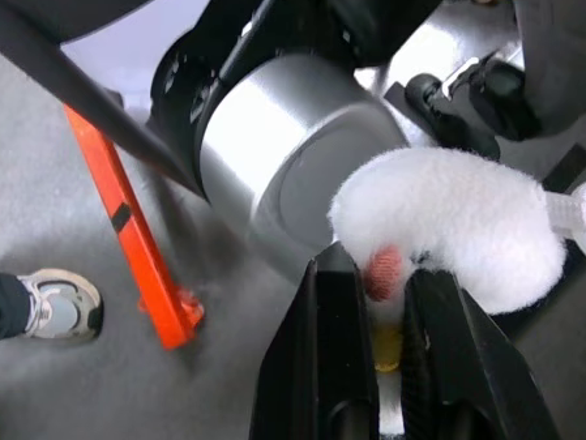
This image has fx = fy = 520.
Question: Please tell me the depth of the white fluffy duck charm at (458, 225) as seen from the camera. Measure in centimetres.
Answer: 8.8 centimetres.

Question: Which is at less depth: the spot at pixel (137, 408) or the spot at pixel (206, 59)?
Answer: The spot at pixel (206, 59).

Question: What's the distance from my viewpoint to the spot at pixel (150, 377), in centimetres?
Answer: 78.3 centimetres.

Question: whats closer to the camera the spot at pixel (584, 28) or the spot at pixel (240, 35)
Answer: The spot at pixel (240, 35).

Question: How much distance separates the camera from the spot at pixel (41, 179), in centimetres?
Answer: 84.7 centimetres.

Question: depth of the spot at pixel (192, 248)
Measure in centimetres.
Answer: 79.6 centimetres.

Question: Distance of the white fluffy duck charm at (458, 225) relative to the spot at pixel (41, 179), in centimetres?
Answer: 87.5 centimetres.

